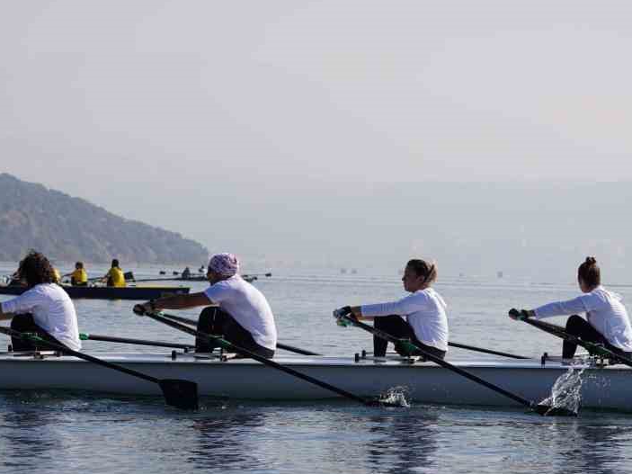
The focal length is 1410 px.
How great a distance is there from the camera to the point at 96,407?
62.4ft

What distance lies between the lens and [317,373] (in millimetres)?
19493

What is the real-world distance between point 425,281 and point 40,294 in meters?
5.26

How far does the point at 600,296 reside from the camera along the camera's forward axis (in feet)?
63.6

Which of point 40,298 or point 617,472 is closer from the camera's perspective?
point 617,472

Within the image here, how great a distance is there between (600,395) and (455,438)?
353 centimetres

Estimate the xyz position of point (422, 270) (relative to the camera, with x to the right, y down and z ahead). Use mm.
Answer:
(1399, 447, 18896)

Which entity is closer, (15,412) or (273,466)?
(273,466)

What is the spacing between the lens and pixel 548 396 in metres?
19.6

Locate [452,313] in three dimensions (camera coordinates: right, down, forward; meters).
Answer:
(7.45, 4.21, 78.06)

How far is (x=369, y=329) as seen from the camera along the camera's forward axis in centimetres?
1965

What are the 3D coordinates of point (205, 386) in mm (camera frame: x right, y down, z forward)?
(-1547, 2091, 19677)

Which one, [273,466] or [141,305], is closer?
[273,466]

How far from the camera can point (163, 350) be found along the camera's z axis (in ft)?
140

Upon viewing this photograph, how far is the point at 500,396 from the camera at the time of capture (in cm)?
1959

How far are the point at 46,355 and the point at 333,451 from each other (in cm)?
581

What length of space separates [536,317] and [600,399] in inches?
56.6

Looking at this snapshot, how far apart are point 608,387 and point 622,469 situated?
468cm

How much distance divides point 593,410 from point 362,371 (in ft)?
10.8

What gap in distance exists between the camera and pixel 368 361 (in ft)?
64.2

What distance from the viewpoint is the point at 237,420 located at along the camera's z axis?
59.6 ft
